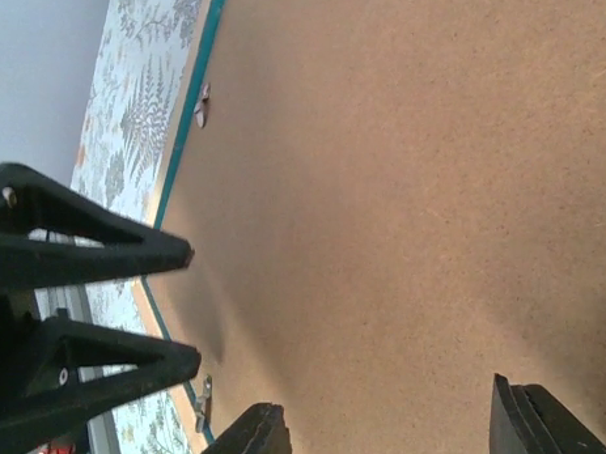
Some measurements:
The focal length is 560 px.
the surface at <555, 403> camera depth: 0.079 m.
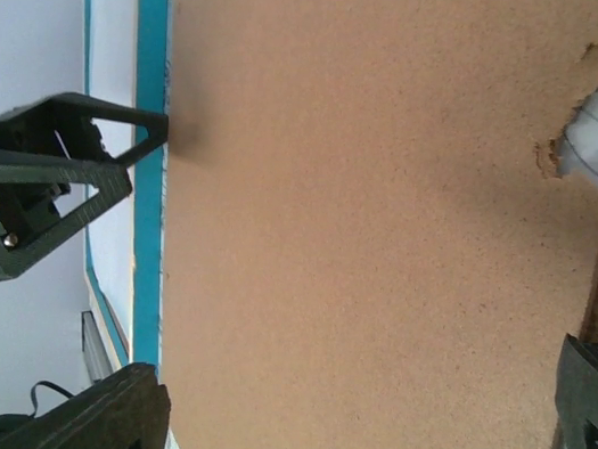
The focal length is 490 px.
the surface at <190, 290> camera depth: 0.320 m.
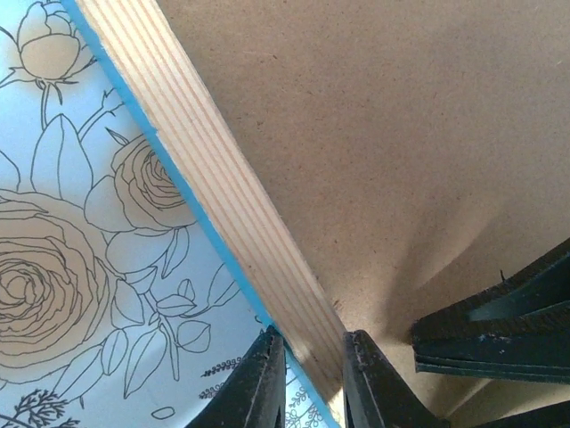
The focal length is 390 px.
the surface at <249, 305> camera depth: 0.109 m.
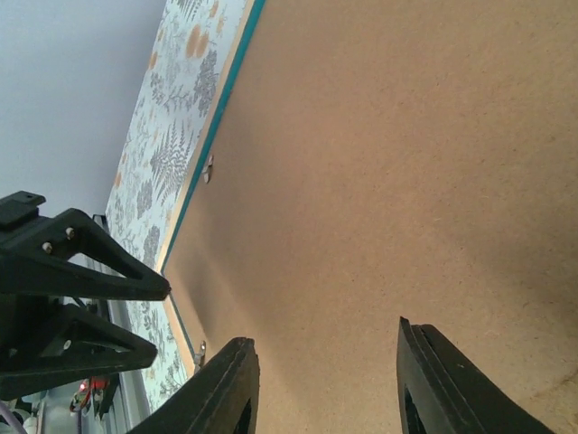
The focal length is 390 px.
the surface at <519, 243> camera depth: 0.116 m.
